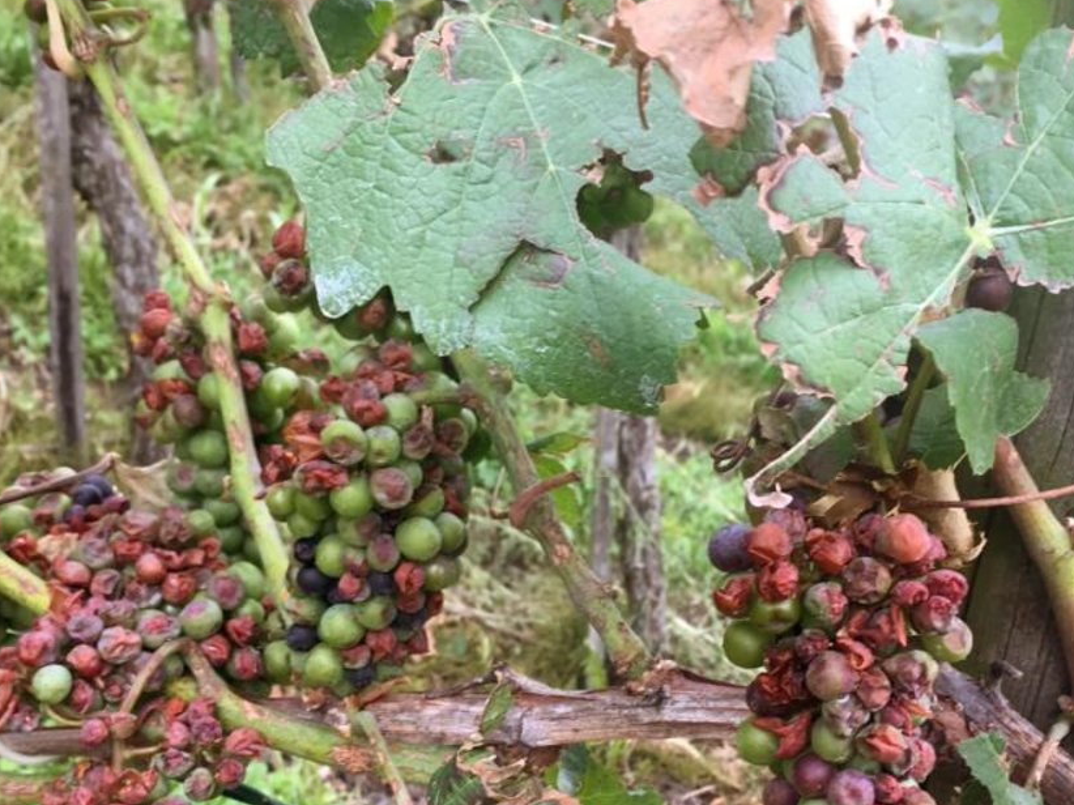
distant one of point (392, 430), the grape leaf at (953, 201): Point (392, 430)
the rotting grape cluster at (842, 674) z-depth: 59.0 centimetres
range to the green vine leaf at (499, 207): 62.3 centimetres
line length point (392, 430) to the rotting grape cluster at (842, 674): 19.8 centimetres
